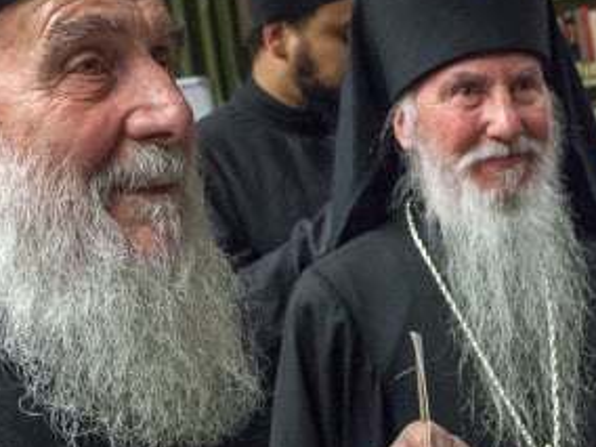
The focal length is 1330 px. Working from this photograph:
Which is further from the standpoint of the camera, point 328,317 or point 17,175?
point 328,317

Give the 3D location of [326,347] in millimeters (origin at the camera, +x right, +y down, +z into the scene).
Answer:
(44, 190, 2048)

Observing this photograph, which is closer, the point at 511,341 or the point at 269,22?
the point at 511,341

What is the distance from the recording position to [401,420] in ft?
6.57

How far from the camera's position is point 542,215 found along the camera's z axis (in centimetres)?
219

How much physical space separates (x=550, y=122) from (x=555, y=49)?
0.20 m

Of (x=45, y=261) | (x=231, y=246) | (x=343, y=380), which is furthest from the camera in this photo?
(x=231, y=246)

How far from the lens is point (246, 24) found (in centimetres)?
626

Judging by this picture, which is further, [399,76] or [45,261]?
[399,76]

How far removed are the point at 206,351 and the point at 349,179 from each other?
37.5 inches

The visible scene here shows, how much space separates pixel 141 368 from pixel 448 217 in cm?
101

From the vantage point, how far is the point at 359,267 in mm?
2161

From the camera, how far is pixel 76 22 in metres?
1.21

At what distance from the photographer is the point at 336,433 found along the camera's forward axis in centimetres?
203

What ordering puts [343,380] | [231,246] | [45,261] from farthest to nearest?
[231,246], [343,380], [45,261]

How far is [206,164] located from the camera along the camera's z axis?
3.11m

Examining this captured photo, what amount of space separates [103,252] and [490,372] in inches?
38.1

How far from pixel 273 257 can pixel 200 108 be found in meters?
2.99

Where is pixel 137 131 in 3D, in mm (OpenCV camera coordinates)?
(-149, -86, 1240)

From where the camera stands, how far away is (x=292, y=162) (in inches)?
124

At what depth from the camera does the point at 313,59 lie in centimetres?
318

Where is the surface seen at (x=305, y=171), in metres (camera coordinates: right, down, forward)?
(0.02, -0.12, 3.13)

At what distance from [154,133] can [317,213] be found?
1791 mm
